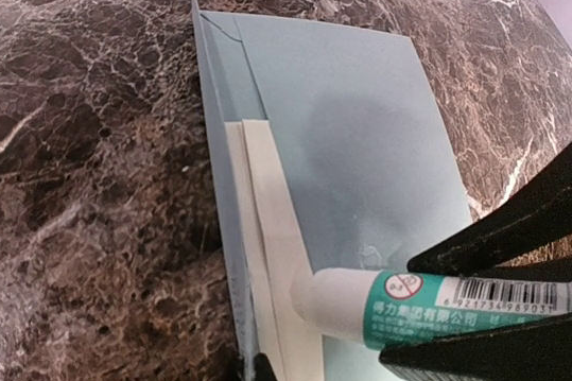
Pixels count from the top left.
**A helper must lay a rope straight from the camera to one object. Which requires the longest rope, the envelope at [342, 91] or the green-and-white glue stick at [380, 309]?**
the envelope

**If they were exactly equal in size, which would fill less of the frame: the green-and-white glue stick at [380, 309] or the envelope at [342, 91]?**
the envelope

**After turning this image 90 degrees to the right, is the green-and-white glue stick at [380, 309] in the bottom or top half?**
bottom

